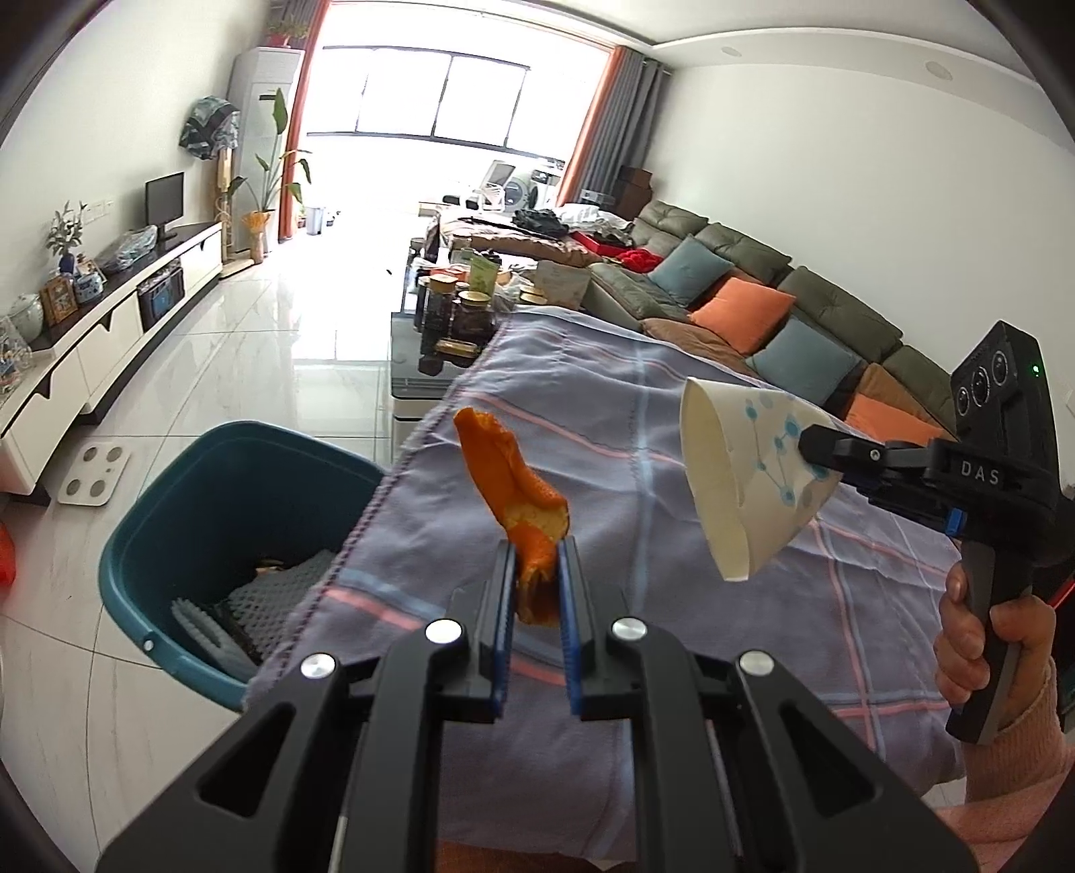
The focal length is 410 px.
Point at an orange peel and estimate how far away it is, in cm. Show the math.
Pixel: (514, 484)
Edges: (497, 522), (565, 498)
Span in the image = sqrt((565 - 497)**2 + (522 - 498)**2) = 72 px
Real span ~ 2.3 cm
Depth = focal length * real span / span in the image = 410 * 2.3 / 72 = 13.1 cm
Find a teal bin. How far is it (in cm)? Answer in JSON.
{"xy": [202, 531], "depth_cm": 23.9}
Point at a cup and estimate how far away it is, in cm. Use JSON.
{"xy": [746, 477], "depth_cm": 15.8}
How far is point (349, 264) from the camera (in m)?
2.40
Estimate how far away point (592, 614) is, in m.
0.09
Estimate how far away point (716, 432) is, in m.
0.17
